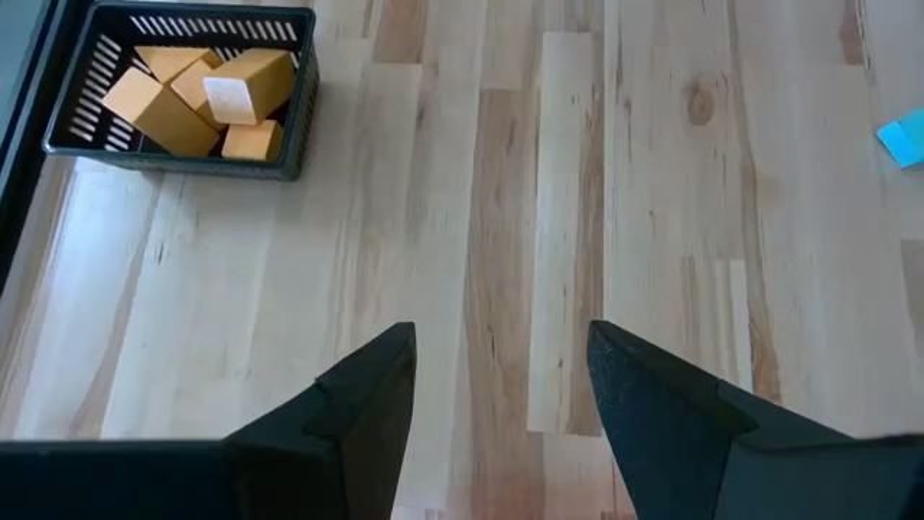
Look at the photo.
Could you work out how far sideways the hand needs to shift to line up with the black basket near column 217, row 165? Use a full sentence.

For the fingers to line up with the black basket near column 217, row 165, the hand should shift 6.4 inches to the left.

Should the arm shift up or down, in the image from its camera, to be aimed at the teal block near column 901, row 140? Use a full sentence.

In the camera picture, the vertical way to aim at the teal block near column 901, row 140 is up.

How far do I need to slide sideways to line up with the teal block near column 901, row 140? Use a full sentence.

The lateral shift required before the jaws line up with the teal block near column 901, row 140 is 10.5 inches to the right.

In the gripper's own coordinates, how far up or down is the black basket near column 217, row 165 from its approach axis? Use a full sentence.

Measured in the wrist cam image, the black basket near column 217, row 165's vertical distance from the end effector's aim line is 0.6 inches up.

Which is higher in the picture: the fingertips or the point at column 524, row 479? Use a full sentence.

In the picture, the fingertips appear higher than the point at column 524, row 479.

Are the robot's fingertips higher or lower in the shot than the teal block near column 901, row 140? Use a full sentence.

In the shot, the robot's fingertips appear lower than the teal block near column 901, row 140.

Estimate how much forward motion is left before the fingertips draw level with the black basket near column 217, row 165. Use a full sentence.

Ignoring sideways offset, the black basket near column 217, row 165 is ahead of the fingertips along the gripper's axis by 7.5 inches.

